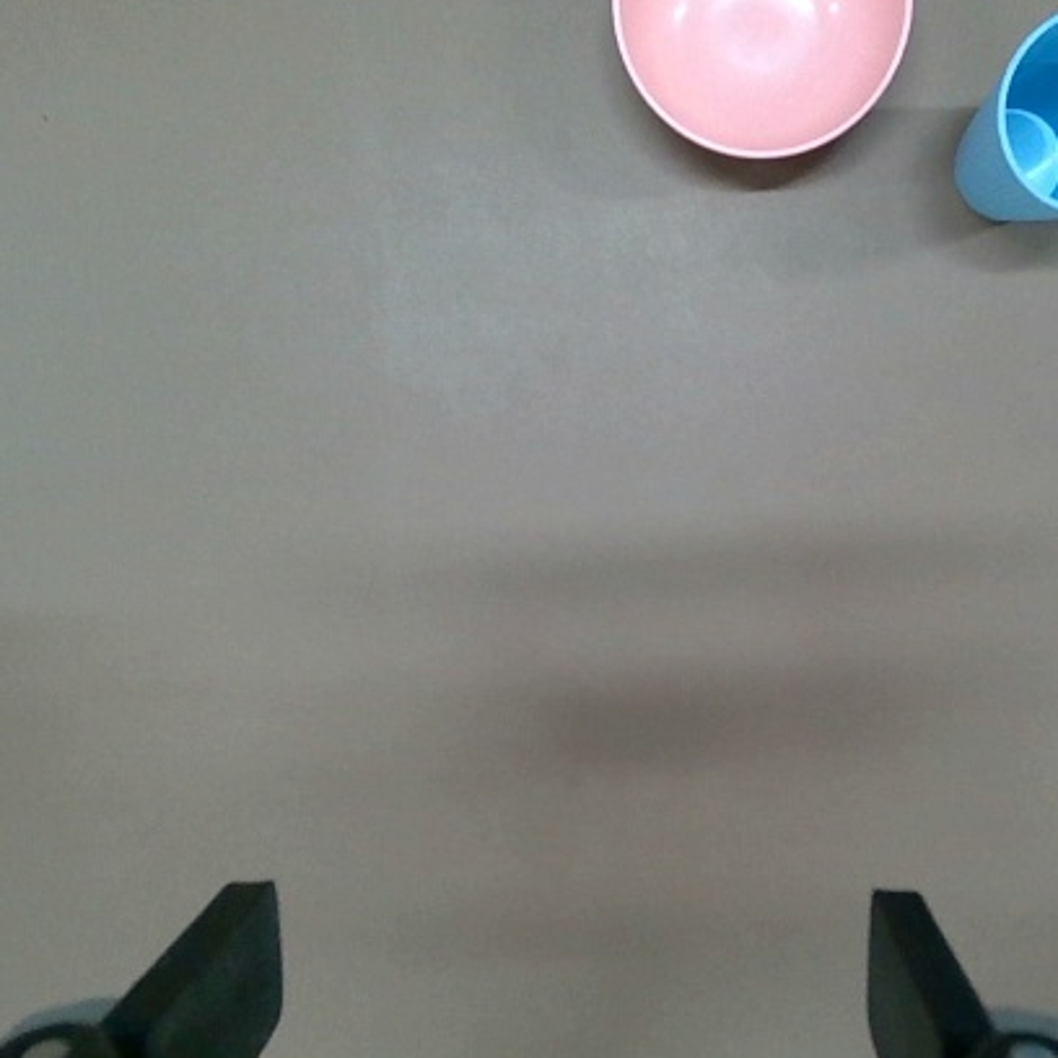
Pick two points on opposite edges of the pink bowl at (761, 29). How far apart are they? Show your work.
Actual span ≈ 13.3 cm
Opposite edges: (618, 38), (906, 38)
Span in pixels = 906 - 618 = 288 px
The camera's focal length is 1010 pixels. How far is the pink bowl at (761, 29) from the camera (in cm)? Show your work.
Depth = focal length × actual span / span in pixels = 1010 × 13.3 / 288 = 46.6 cm
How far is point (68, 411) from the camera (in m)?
0.529
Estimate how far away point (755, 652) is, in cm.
55.2
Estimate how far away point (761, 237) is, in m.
0.516
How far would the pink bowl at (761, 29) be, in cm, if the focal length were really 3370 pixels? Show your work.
Depth = focal length × actual span / span in pixels = 3370 × 13.3 / 288 = 155.6 cm
